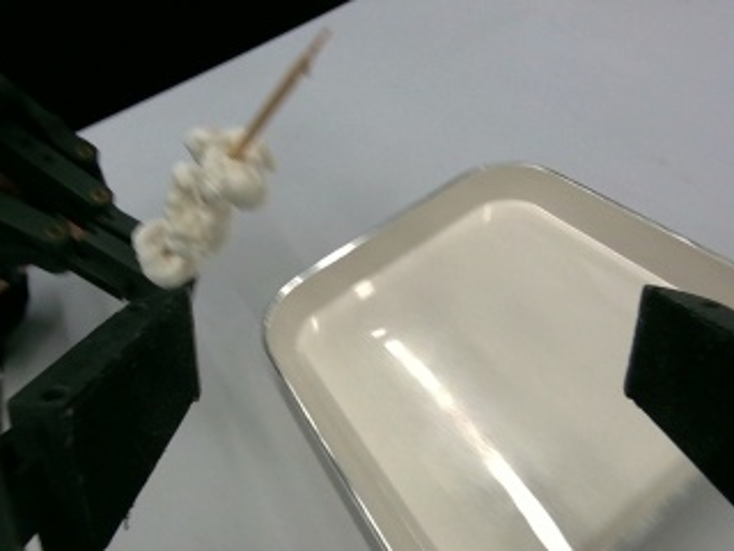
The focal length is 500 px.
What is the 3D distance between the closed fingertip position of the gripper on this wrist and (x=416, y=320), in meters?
0.10

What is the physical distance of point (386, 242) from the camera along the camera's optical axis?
0.23m

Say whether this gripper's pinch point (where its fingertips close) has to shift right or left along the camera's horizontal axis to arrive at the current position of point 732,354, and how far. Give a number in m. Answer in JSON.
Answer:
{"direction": "right", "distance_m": 0.045}

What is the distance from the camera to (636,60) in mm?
304

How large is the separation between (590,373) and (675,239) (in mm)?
60

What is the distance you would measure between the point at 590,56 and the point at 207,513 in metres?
0.34

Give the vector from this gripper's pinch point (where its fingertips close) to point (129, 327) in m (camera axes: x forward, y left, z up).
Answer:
(-0.037, 0.045, -0.001)

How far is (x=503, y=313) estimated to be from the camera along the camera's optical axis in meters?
0.20

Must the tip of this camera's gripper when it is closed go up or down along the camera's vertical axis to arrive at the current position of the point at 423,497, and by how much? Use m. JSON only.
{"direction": "down", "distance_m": 0.065}

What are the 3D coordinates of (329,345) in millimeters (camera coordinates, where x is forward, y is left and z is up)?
(214, 16, -30)

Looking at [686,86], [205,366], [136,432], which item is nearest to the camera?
[136,432]

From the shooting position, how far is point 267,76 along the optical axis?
1.411 ft

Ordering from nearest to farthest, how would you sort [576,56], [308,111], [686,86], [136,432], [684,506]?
[136,432] < [684,506] < [686,86] < [576,56] < [308,111]

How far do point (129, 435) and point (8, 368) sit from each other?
24.6 centimetres

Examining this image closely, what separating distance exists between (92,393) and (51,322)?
0.843 feet

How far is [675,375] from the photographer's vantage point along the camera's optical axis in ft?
0.28

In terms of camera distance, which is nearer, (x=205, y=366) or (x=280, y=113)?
(x=205, y=366)

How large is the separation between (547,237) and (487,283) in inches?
1.44

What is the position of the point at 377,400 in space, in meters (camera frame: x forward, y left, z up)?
(0.190, -0.004, -0.047)

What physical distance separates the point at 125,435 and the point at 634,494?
0.14m

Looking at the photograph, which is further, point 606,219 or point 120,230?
point 606,219

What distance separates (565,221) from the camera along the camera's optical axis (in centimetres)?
22.5

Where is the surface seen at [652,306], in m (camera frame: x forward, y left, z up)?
(0.090, -0.052, -0.006)

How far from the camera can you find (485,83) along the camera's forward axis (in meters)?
0.33

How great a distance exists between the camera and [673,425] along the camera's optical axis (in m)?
0.09

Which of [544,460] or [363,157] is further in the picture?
[363,157]

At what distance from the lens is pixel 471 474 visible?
6.37 inches
